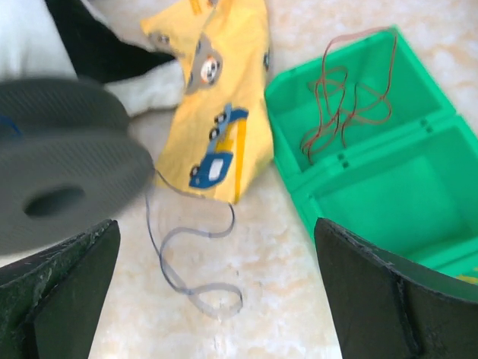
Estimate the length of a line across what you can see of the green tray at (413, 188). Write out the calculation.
Real span ~ 18.4 cm
Edge pixels: (305, 225), (456, 115)
Span in pixels = sqrt((456 - 305)**2 + (225 - 115)**2) = 187 px
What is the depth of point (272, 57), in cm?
46.7
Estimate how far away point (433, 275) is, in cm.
8.5
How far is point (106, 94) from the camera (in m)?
0.321
